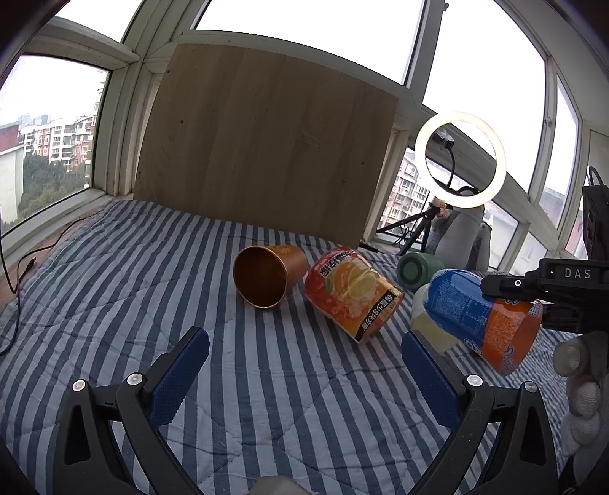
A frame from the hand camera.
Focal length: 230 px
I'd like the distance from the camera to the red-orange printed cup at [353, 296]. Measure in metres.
0.235 metres.
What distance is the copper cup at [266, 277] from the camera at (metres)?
0.302 metres.
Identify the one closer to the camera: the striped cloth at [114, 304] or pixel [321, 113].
The striped cloth at [114, 304].
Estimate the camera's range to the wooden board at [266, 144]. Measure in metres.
0.436 metres.
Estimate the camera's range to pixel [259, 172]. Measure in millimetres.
454 millimetres.
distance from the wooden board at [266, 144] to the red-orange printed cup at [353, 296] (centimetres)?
36.1 centimetres.
